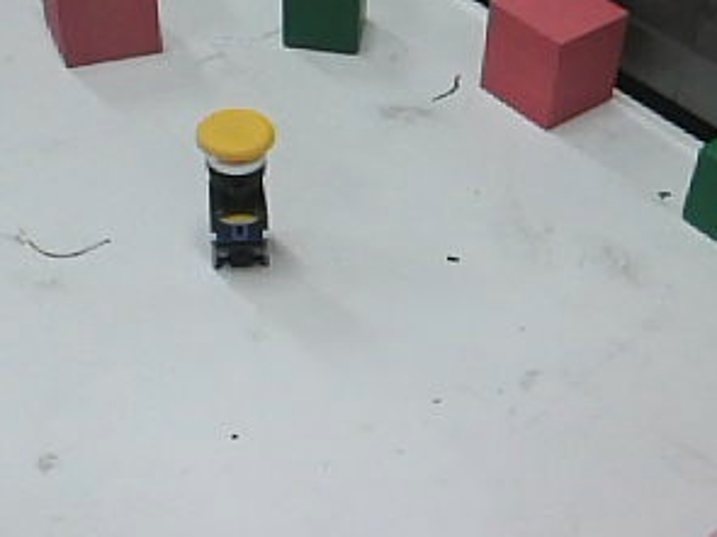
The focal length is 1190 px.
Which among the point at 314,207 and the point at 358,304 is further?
the point at 314,207

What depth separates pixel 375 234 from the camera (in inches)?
25.41

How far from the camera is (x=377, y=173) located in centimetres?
68.6

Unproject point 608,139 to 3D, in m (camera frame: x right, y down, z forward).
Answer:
(0.150, -0.077, 0.719)

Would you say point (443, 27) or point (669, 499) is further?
point (443, 27)

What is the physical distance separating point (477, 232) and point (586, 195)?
74 millimetres

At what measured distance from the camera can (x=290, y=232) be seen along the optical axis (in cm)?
64.4

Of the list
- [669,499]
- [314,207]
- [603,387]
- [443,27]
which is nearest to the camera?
[669,499]

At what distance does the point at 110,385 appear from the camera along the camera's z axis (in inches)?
21.85

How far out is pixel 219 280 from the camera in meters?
0.613

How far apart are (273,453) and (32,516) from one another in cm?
10.4

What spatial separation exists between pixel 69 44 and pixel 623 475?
427mm

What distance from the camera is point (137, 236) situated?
634 mm

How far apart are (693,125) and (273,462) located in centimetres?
35.9

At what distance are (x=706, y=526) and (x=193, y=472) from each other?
22.3 cm

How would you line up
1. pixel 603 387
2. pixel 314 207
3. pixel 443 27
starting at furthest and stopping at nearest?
1. pixel 443 27
2. pixel 314 207
3. pixel 603 387

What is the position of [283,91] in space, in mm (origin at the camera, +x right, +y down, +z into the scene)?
(-46, -108, 743)

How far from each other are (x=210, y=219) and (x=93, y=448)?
0.139m

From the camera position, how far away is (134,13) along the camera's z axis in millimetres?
743

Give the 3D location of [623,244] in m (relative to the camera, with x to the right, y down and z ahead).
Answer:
(0.144, -0.013, 0.648)

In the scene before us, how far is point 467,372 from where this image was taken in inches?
22.49

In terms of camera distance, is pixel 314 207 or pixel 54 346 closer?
pixel 54 346

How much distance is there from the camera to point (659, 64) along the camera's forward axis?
0.729m
